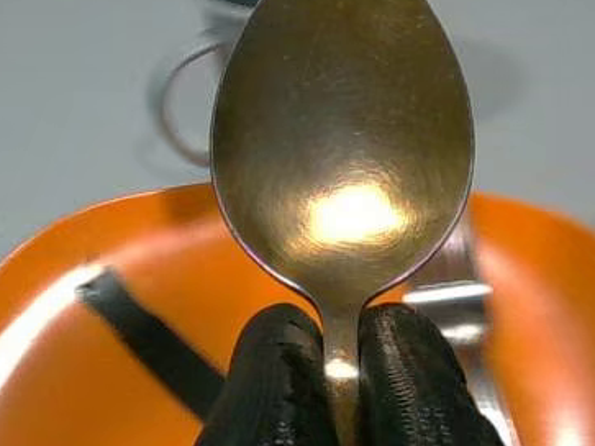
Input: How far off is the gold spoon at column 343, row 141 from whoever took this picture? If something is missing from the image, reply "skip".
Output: 4.6 inches
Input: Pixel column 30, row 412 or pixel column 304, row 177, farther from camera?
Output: pixel column 30, row 412
